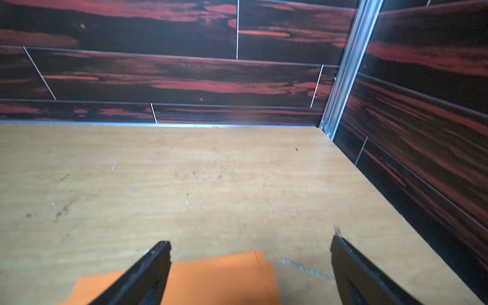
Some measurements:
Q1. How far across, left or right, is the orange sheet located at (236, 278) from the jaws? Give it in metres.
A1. 0.012 m to the left

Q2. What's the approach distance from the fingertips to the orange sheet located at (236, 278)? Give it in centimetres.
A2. Approx. 4.1 cm

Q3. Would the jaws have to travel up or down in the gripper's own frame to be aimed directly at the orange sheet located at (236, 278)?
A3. Down

